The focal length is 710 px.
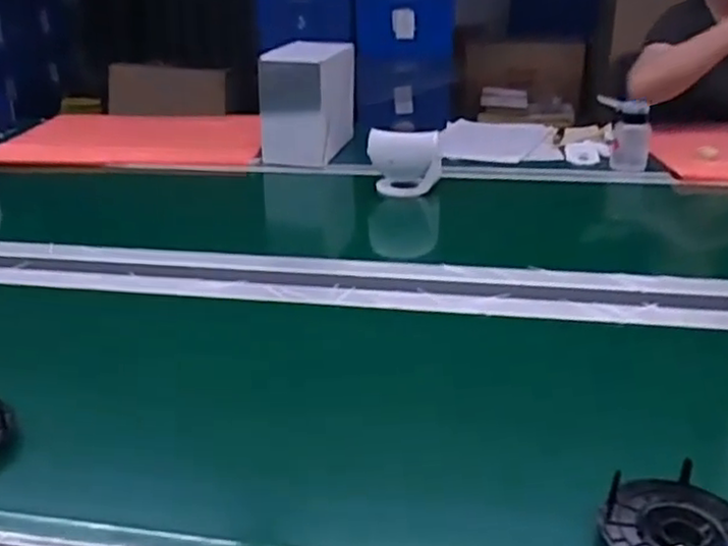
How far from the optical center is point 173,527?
2.953ft

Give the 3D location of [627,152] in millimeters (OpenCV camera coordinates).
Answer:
(467, -214, 1294)

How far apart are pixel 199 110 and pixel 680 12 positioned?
5.777ft

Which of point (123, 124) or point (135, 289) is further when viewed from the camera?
point (123, 124)

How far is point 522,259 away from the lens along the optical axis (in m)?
1.412

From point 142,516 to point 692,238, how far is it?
1.233 metres

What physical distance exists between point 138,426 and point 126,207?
2.441 feet

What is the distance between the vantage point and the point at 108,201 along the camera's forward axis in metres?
1.493

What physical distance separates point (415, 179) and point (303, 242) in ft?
1.061

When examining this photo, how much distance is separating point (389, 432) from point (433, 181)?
424 mm

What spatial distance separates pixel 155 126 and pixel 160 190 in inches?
7.88

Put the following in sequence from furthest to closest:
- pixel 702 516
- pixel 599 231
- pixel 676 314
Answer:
pixel 599 231, pixel 676 314, pixel 702 516

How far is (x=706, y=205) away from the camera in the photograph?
4.966 feet

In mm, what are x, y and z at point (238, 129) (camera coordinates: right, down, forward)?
(-293, -335, 1652)

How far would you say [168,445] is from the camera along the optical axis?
0.914m

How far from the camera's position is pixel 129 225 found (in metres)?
1.547

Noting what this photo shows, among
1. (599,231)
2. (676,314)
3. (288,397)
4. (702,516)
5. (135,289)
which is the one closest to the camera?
(702,516)

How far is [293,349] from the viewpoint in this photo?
0.986m

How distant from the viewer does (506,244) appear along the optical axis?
1406mm

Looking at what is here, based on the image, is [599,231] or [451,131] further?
[451,131]

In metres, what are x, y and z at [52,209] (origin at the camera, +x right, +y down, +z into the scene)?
(-0.636, -0.130, 1.419)

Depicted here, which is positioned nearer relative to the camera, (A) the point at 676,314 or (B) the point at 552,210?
(A) the point at 676,314

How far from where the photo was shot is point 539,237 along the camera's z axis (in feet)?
4.551
